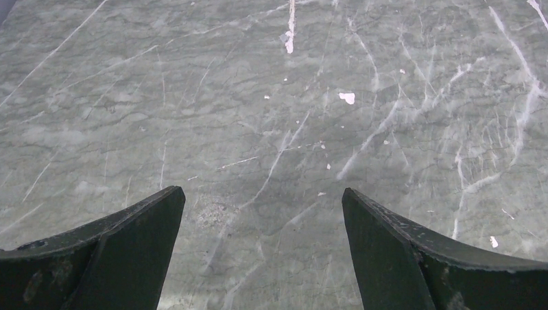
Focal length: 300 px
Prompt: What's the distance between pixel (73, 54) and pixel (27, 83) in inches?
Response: Around 1.8 inches.

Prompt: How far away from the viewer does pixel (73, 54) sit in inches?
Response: Around 10.5 inches.

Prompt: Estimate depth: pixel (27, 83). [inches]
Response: Around 9.9 inches.

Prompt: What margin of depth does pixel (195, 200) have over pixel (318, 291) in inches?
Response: Around 1.1 inches.

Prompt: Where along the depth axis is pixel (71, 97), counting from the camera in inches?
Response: Around 9.6 inches.

